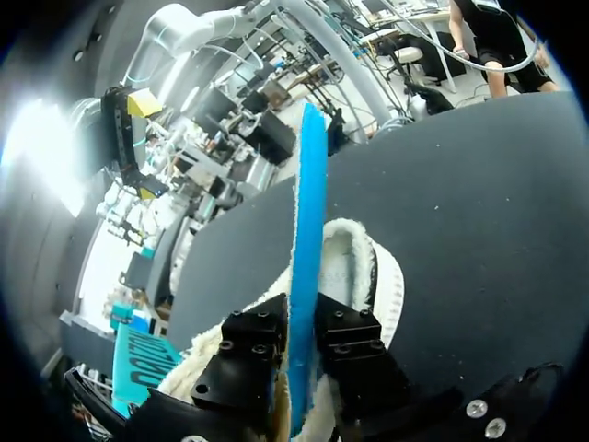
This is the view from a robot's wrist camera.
> Say whether the point at 154,166 sits closer to the lens than the point at 210,129 does. (yes/no)
yes
> How far does the point at 190,157 lie from the point of view of this shot? Give it in metres.
That's 1.77m.
> The point at 160,119 — depth? Give it in metres.
It's about 3.60m away.
> Please determine how far apart the point at 176,107 and the point at 160,119 are. Give it in metres.
Best guess: 0.57m.
> What is the depth value of the point at 280,164? Give it in metres.
Around 2.21m.
> I'm wondering how far the point at 280,164 is from the point at 190,157. Give it in metres.
About 1.05m apart.
